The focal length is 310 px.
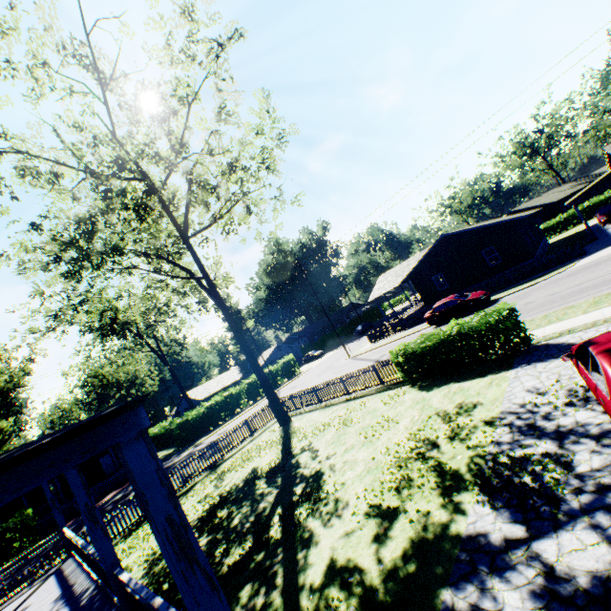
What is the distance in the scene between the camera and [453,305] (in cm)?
2358

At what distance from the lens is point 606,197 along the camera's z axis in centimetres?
4062

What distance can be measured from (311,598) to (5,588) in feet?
43.5

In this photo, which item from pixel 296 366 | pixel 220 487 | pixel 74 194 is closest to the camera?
pixel 220 487

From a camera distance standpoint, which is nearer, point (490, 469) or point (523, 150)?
point (490, 469)

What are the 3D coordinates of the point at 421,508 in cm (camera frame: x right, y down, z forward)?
(241, 421, 634)

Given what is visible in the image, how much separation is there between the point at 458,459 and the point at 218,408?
33696 millimetres

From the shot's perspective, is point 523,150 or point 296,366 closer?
point 296,366

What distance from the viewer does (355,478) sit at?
347 inches

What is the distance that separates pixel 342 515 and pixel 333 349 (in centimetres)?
4729

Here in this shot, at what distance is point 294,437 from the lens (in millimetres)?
15742

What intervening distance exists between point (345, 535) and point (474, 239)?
91.8 feet

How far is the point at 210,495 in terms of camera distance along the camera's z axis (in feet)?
45.8

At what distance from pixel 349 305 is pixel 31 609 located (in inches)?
2849

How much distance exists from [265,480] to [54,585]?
24.0 feet

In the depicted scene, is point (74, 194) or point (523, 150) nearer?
point (74, 194)

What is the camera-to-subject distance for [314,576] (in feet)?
19.9

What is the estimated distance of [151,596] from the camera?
4277 mm

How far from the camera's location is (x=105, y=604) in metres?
7.08

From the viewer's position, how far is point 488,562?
456 centimetres

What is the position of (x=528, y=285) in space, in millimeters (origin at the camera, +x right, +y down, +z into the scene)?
(15483, -1359, 21219)

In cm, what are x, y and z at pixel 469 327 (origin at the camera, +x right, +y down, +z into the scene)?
(633, 87, 1181)

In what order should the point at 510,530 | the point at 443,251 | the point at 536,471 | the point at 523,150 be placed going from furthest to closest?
1. the point at 523,150
2. the point at 443,251
3. the point at 536,471
4. the point at 510,530
